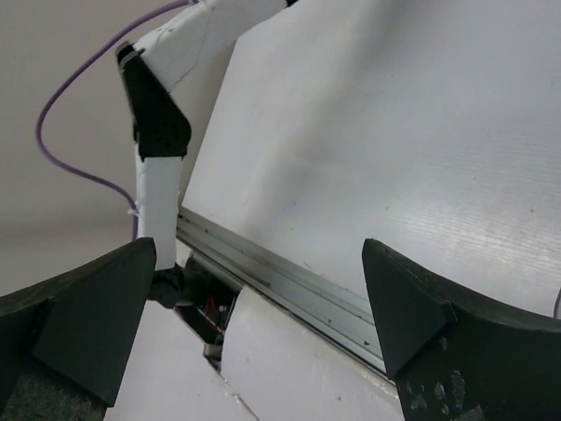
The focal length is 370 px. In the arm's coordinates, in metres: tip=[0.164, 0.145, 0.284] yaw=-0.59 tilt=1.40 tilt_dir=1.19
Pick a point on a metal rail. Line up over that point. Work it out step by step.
Metal rail: at (287, 287)
Spot straight below the gripper: (511, 308)
Offset right in the image ≈ -0.278 m
Offset up in the image ≈ 0.059 m
Image right, in the arm's axes = (cos(yaw), sin(yaw)) = (cos(-0.59), sin(-0.59)) = (0.831, -0.556)
Image up, in the arm's axes = (-sin(yaw), cos(yaw)) = (0.556, 0.831)
Move = offset right * image right + offset up * image up = -0.278 * (0.831, -0.556) + 0.059 * (0.556, 0.831) = (-0.198, 0.204) m
Goal = tip + move = (0.164, 0.145) + (-0.198, 0.204) = (-0.034, 0.349) m
Distance to move = sqrt((-0.198)^2 + 0.204^2) = 0.284 m
Lined up before the move (within 0.02 m)? 0.284 >= 0.02, so no
